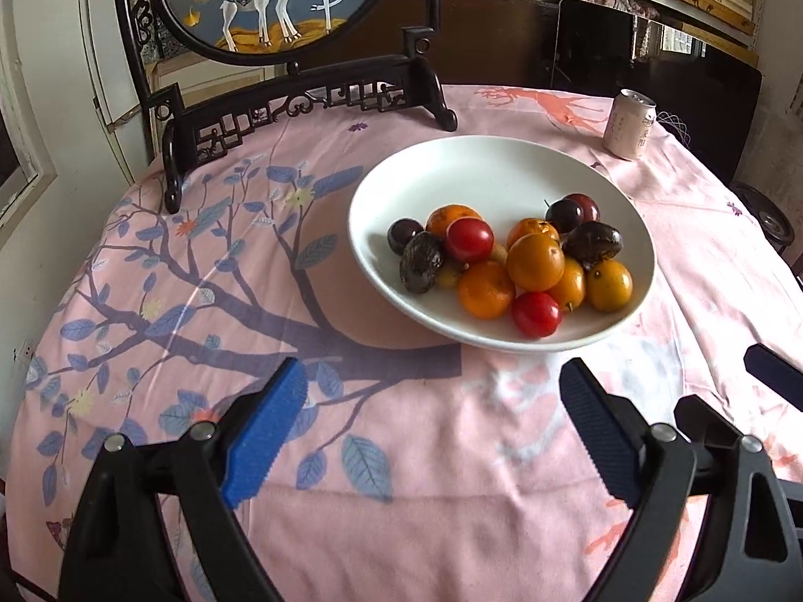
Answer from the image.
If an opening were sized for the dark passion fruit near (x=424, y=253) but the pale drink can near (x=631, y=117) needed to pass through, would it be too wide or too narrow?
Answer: Too narrow
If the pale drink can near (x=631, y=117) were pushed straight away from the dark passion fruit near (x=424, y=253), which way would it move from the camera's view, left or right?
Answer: Right
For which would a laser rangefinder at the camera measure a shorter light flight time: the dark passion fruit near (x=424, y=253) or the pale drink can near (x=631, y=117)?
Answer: The dark passion fruit
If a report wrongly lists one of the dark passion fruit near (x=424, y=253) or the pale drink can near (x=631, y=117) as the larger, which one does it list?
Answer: The dark passion fruit
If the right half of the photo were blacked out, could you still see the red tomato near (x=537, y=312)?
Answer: No
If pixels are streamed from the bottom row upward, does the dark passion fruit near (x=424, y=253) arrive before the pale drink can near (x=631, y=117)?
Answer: Yes
